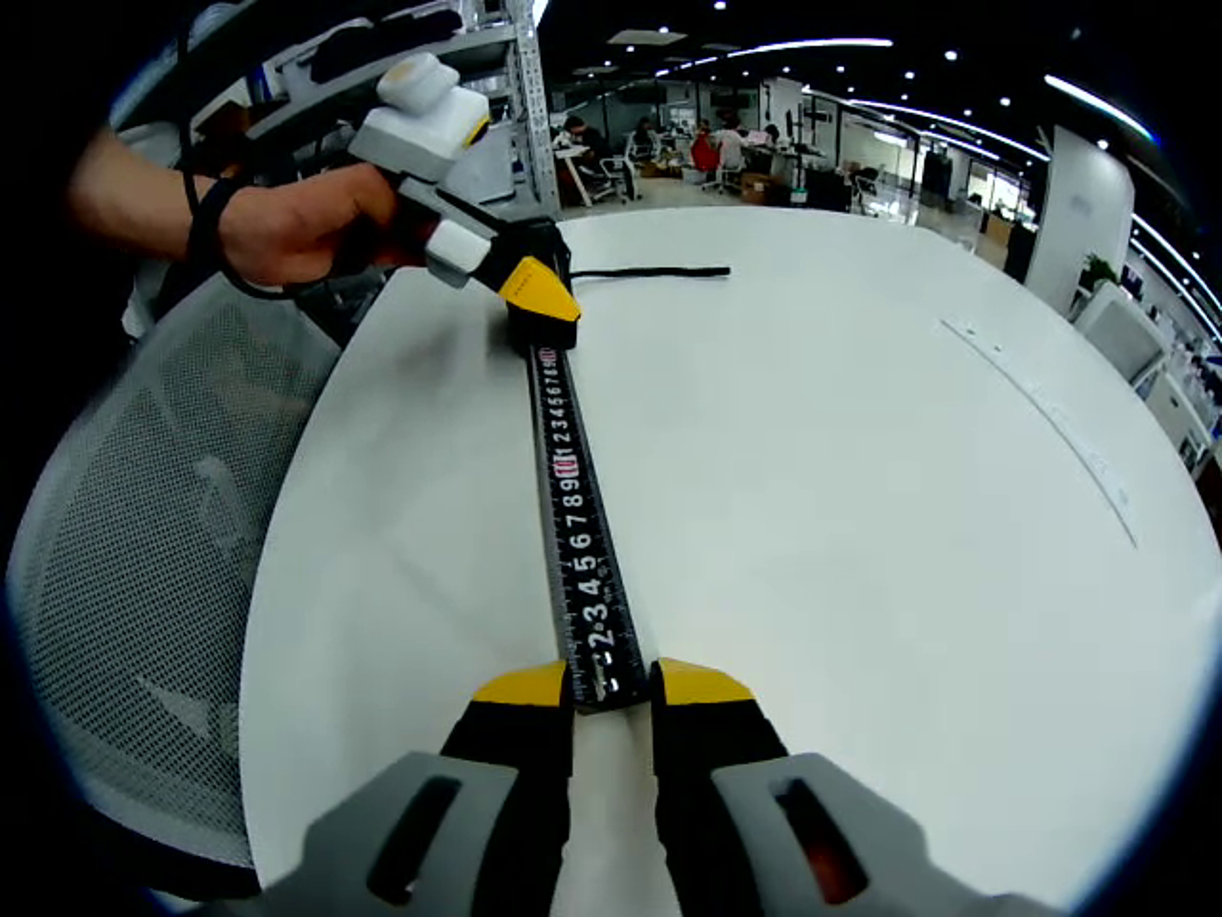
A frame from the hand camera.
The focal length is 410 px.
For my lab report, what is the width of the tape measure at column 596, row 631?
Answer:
Maybe 2.5 cm.
